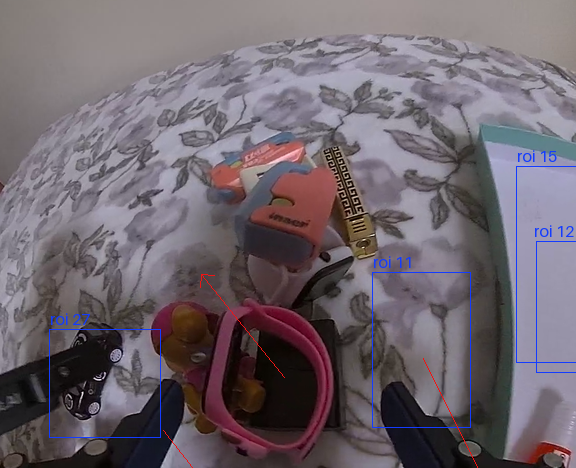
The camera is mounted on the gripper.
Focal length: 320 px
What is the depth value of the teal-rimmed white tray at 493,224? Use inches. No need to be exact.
approx. 6 inches
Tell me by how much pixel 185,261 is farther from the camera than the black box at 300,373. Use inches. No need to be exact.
approx. 4 inches
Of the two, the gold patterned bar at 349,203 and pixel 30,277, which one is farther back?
pixel 30,277
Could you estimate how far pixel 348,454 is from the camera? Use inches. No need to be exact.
approx. 5 inches
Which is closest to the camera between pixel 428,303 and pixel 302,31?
pixel 428,303
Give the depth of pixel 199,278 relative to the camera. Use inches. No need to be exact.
approx. 8 inches
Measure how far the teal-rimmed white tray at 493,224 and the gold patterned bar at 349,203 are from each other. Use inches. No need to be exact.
approx. 3 inches
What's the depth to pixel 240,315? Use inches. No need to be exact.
approx. 5 inches
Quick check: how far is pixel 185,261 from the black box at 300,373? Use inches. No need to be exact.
approx. 5 inches
